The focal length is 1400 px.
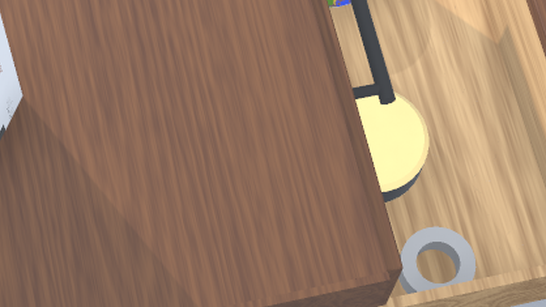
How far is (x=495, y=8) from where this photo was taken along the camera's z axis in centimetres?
109.4

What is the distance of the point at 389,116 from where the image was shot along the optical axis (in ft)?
3.412

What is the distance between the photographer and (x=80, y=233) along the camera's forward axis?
0.839m

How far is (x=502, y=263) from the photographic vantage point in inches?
40.92

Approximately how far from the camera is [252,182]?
857 millimetres

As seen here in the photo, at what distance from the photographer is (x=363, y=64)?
1094 mm

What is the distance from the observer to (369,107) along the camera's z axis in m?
1.042
